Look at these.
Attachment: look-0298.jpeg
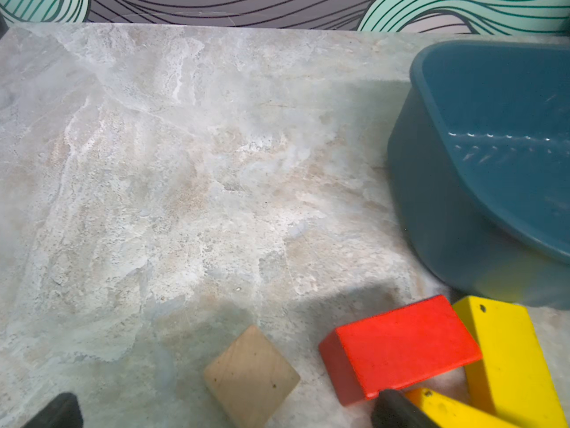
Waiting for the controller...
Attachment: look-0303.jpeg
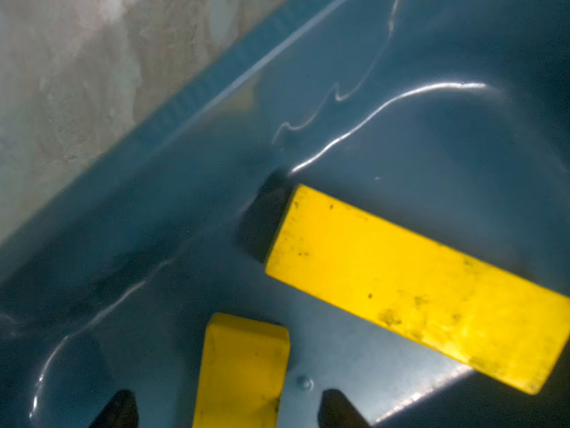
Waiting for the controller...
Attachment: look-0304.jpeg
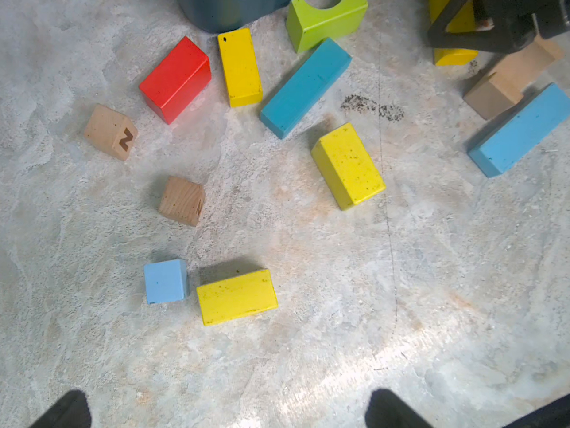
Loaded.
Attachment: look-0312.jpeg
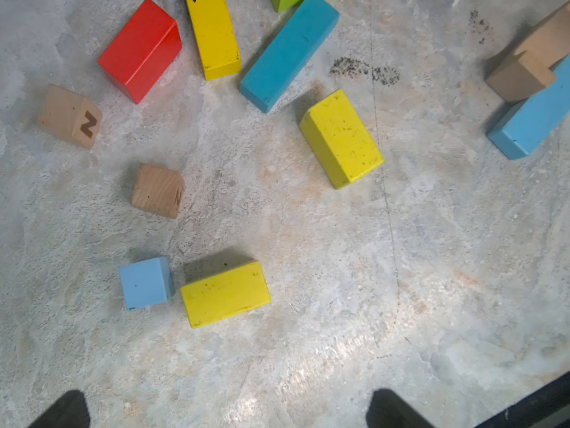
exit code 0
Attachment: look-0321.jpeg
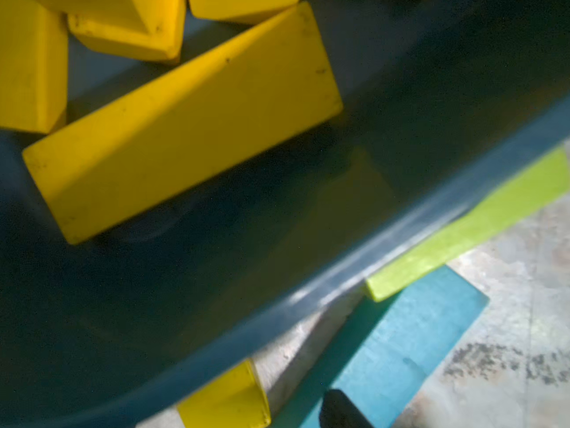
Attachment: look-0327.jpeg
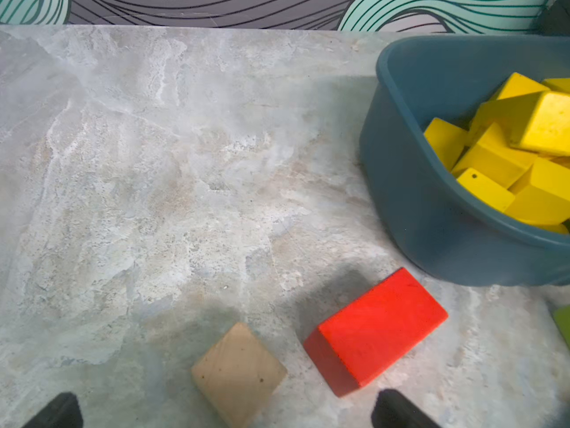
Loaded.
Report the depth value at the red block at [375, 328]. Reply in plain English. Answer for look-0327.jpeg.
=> The red block at [375, 328] sits about 0.14 metres away.
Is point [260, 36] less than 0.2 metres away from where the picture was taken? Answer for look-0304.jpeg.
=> no
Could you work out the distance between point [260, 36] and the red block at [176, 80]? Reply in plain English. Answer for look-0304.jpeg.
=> Roughly 0.10 metres.
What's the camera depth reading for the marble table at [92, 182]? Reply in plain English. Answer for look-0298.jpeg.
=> It's about 0.18 metres away.
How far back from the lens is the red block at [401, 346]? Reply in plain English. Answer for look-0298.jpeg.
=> Maybe 0.13 metres.
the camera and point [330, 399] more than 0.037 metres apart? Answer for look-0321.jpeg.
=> yes
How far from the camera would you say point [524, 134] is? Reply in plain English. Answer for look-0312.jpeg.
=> That's 0.27 metres.
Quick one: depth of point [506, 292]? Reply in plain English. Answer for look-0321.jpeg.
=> I'd say 0.14 metres.
